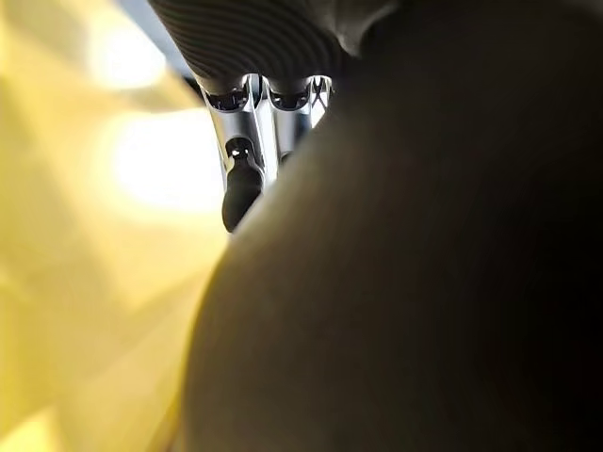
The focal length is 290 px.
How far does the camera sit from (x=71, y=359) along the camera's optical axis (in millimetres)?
167

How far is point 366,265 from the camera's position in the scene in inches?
2.37

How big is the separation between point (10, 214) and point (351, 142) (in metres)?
0.188

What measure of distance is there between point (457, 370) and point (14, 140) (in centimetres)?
23.4

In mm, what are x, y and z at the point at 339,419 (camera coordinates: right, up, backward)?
(7, -37, -63)

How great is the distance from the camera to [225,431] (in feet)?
0.259

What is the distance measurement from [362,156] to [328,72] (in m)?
0.030

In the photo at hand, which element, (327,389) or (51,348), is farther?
(51,348)

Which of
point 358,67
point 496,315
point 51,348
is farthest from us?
point 51,348

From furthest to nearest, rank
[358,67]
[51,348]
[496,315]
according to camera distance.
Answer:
[51,348]
[358,67]
[496,315]

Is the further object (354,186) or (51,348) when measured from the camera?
(51,348)

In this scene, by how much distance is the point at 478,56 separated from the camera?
62 millimetres

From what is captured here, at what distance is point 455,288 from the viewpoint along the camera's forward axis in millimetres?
56

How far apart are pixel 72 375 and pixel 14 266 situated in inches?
2.64

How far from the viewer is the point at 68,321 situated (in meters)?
0.170

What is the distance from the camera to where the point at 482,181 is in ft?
0.190

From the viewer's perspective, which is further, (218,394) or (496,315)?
(218,394)

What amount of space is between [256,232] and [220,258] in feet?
0.111

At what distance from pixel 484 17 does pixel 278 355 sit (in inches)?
3.52

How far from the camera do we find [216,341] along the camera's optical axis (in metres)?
0.099

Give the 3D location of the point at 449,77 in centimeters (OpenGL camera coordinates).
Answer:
(3.0, 3.5, -6.2)

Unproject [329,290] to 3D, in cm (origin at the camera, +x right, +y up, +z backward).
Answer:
(0.5, -1.1, -6.6)

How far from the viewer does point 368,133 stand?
2.60 inches
